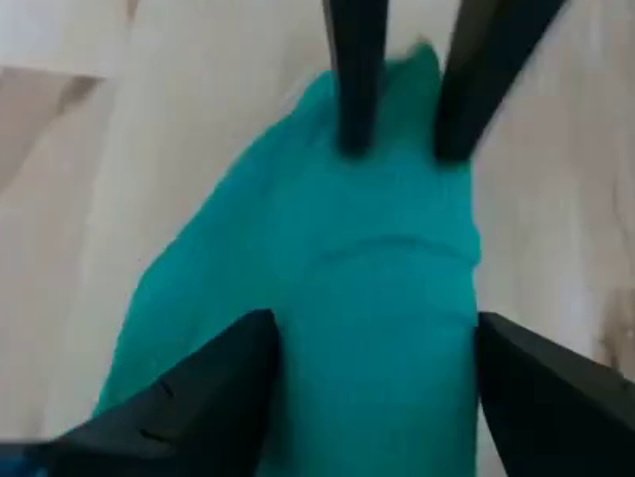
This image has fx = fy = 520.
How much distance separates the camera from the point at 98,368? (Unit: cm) 11.9 centimetres
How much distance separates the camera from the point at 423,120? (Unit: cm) 10.6 centimetres
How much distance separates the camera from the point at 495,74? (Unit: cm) 9.3 centimetres
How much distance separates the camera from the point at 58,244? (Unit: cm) 12.8 centimetres
